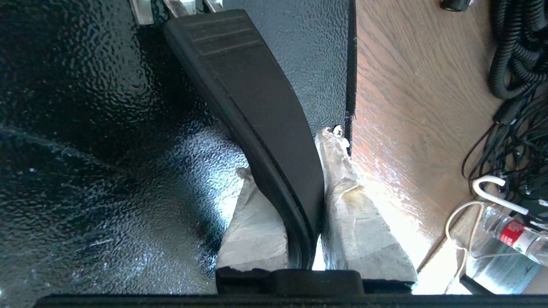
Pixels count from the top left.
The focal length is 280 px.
What is the distance between the camera and the surface at (387, 94)?
(A) 442 mm
(B) 259 mm
(A)
What depth would a depth sensor at the camera report for the surface at (457, 238)?
(A) 506 mm
(B) 732 mm
(C) 242 mm
(D) 350 mm
(B)
Kindly provide the distance between the surface at (457, 238) and the surface at (381, 114).
(A) 219 mm
(B) 510 mm
(C) 334 mm
(B)
Give me the range from the camera to the surface at (349, 100).
(A) 671 mm
(B) 396 mm
(B)
Taking depth into account, what's the distance between the surface at (380, 84) and the surface at (349, 100)?
(A) 40 mm
(B) 12 mm
(C) 22 mm
(D) 73 mm
(D)
300 mm: is the surface at (447, 39) farther than that from the camera?
(A) No
(B) Yes
(B)
Find the depth of the surface at (400, 43).
(A) 1249 mm
(B) 723 mm
(C) 418 mm
(C)
